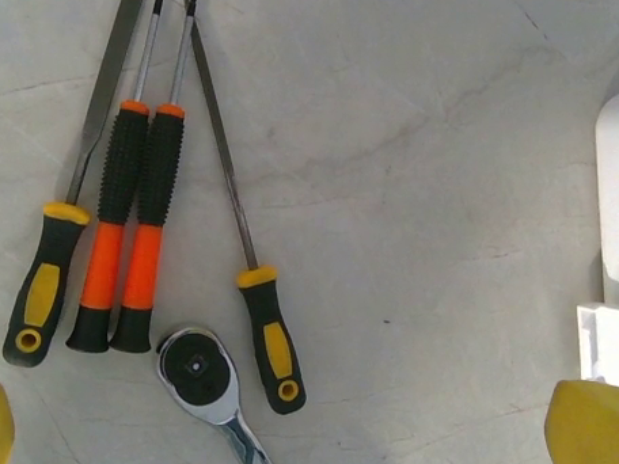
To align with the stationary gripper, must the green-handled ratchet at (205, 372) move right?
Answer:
Yes
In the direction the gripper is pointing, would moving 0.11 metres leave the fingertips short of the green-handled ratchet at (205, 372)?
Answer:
No
